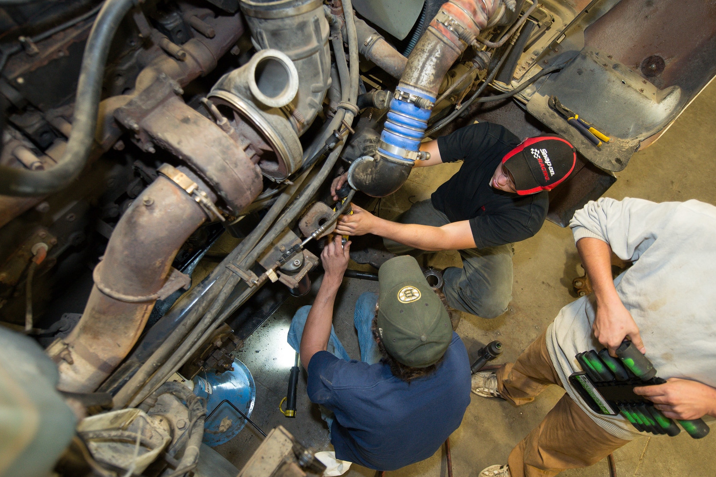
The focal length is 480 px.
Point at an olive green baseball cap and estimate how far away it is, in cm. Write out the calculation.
Pixel: (411, 315)
Edge pixels: (394, 258), (426, 366)
Size in the image = sqrt((426 - 394)^2 + (366 - 258)^2) = 113 px
Physical size: about 24.4 cm
Depth = focal length * physical size / size in the image = 480 * 24.4 / 113 = 103.6 cm
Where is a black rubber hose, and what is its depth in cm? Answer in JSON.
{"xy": [101, 53], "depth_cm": 68.0}
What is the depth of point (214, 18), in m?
0.91
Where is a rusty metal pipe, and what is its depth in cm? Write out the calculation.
Pixel: (125, 281)
Edge pixels: (69, 390), (178, 187)
Size in the image = sqrt((178 - 69)^2 + (390 - 187)^2) = 230 px
Physical size: about 37.1 cm
Depth = focal length * physical size / size in the image = 480 * 37.1 / 230 = 77.4 cm
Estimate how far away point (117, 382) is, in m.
0.81
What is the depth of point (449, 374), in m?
1.08
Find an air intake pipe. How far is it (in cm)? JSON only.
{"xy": [282, 60], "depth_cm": 74.6}
